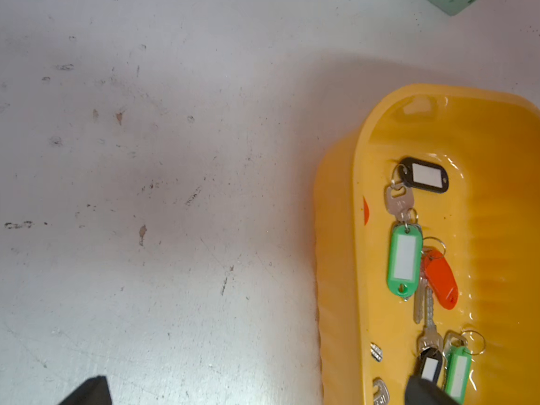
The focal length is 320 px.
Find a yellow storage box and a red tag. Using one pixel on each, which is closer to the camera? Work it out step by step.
Yellow storage box: at (486, 134), depth ≈ 21.7 cm
Red tag: at (439, 275), depth ≈ 24.3 cm
Comparison: 21.7 < 24.3
Closer to the camera: yellow storage box
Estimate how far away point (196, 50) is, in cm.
19.3
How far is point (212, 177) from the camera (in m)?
0.193
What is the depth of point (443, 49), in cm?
25.8
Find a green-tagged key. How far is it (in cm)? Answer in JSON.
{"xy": [458, 359], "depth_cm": 24.2}
